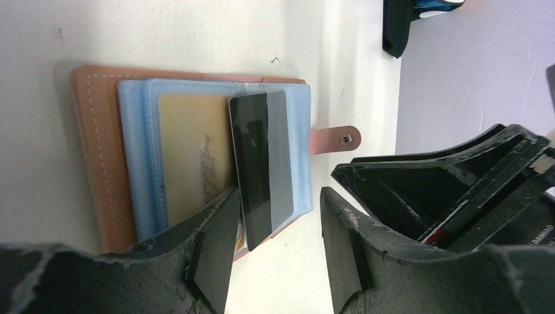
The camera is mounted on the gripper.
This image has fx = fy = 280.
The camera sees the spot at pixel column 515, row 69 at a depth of 561 millimeters.
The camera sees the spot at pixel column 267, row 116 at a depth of 164 millimeters.
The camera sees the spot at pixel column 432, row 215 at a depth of 183 millimeters.
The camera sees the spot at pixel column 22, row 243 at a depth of 81 millimeters.
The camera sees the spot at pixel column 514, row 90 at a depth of 562 millimeters.
